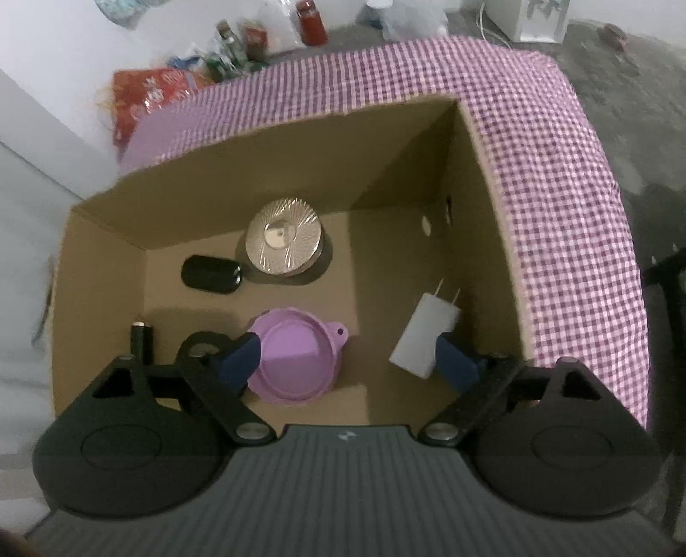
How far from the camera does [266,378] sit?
19.7 cm

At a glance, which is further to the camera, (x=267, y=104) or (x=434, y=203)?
(x=267, y=104)

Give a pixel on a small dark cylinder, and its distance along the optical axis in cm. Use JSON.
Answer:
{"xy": [141, 339], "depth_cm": 23.6}

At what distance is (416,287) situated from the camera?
0.219m

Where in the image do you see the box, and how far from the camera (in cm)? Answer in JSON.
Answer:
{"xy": [386, 150], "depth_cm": 18.2}

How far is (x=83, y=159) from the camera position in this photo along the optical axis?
729mm

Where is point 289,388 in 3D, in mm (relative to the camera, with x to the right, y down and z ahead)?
(-38, 79, 194)

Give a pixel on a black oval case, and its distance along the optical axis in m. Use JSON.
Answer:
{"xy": [211, 274], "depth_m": 0.244}

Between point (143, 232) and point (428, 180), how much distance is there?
0.248 meters

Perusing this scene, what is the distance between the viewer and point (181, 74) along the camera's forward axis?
0.839 meters

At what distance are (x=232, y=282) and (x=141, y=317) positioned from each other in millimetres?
118

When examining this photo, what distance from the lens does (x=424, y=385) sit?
19.7cm

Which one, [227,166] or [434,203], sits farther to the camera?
[434,203]

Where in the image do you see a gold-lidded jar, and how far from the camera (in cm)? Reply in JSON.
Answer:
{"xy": [283, 242], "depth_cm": 20.3}

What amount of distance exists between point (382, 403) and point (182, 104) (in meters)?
0.420

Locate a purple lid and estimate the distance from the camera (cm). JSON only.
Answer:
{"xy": [296, 360], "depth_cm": 20.0}

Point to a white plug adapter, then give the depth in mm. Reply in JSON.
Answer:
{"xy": [425, 334], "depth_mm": 171}

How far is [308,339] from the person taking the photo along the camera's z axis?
20.3cm

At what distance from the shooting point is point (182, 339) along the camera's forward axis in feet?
0.801

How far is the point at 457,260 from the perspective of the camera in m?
0.200

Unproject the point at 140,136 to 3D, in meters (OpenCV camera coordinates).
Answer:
(-0.289, -0.180, 0.350)

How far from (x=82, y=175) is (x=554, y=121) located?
4.167 ft

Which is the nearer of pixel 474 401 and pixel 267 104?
pixel 474 401
